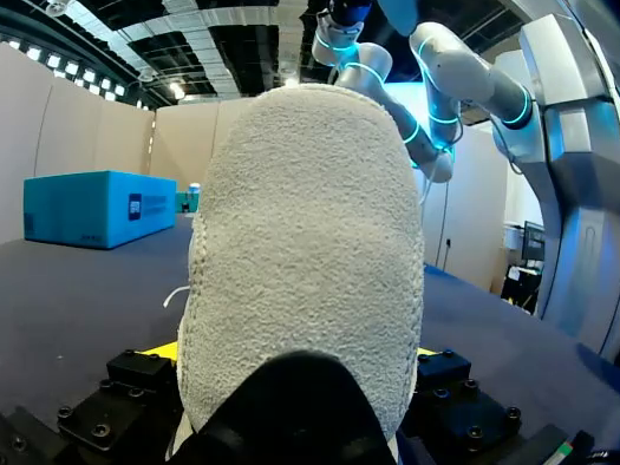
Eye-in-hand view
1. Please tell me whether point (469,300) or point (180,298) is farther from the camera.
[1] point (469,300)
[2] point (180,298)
[1]
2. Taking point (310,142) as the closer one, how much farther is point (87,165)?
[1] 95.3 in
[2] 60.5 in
[2]
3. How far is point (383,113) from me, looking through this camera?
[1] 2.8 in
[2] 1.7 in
[1]
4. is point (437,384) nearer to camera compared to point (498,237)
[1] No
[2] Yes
[2]
